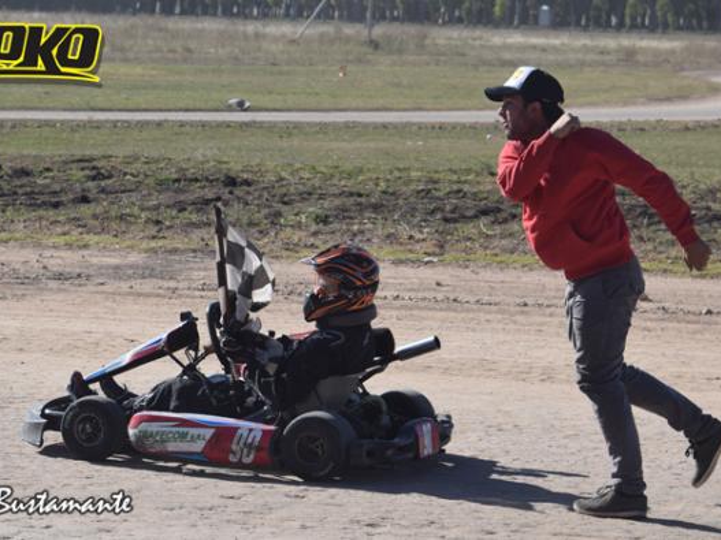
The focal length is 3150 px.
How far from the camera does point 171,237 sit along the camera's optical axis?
35727mm

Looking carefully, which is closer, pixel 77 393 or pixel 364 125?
pixel 77 393

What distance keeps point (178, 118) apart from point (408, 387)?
5472 centimetres

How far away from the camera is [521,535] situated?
13.6 m

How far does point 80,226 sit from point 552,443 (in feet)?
67.4

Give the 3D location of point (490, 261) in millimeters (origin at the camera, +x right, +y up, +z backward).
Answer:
(1331, 84, -32269)

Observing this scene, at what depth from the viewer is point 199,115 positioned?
76770 mm

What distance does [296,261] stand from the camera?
105ft

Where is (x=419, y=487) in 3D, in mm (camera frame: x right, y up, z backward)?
(287, -1062, -15380)

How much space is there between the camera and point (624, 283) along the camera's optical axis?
13.6 m

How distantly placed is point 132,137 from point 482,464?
47.0 metres

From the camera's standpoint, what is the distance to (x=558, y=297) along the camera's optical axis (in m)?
28.0

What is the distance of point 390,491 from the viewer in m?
15.2

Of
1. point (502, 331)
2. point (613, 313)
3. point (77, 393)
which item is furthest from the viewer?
point (502, 331)

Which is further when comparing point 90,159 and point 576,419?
point 90,159

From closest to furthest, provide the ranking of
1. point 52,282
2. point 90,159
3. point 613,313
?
1. point 613,313
2. point 52,282
3. point 90,159

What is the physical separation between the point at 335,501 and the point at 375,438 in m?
1.18

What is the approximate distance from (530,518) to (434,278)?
1593 centimetres

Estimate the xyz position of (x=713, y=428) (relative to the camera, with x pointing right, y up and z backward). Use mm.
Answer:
(1611, -724, -14396)

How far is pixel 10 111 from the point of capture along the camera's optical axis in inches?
3035

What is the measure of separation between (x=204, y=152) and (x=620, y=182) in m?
42.5

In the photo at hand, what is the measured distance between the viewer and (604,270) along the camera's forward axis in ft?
44.7

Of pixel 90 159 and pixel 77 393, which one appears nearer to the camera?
pixel 77 393
